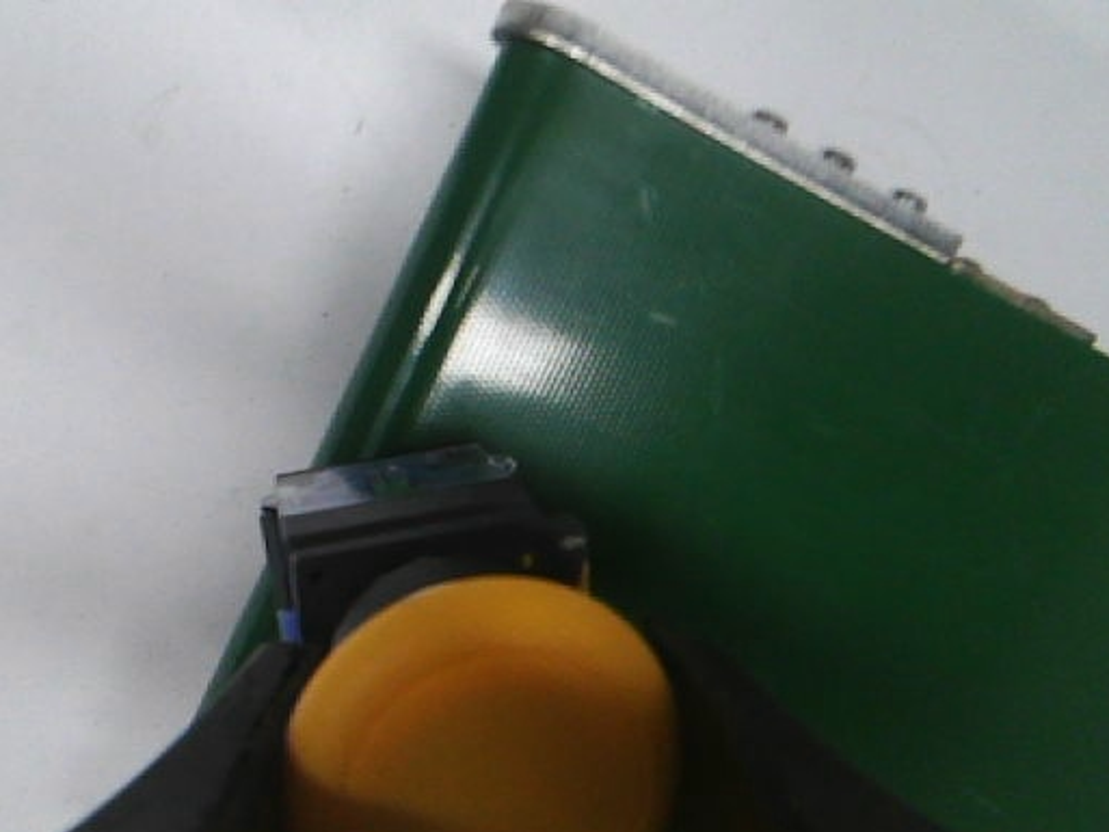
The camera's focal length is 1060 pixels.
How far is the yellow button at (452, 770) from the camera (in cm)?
9.6
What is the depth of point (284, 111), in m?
0.223
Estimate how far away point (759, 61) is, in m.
0.239
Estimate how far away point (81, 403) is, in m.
0.228
